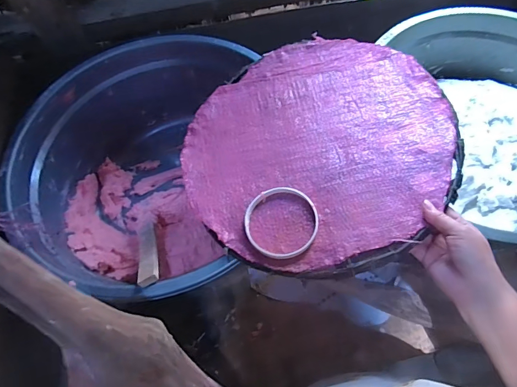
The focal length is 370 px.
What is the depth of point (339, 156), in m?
0.483
